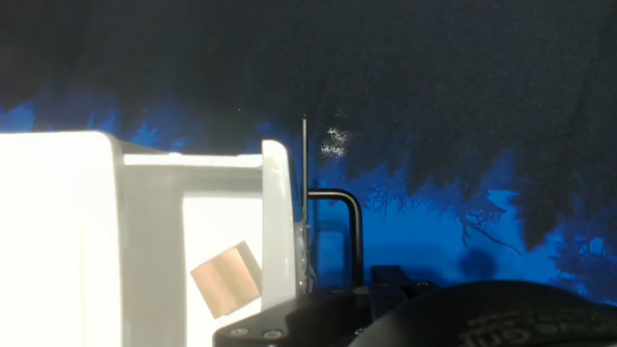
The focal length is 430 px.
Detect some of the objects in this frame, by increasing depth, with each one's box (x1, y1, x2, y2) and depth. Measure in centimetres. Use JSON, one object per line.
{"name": "white plastic drawer unit", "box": [0, 132, 300, 347], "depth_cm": 18.1}
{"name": "wooden block", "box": [191, 241, 261, 319], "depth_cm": 24.2}

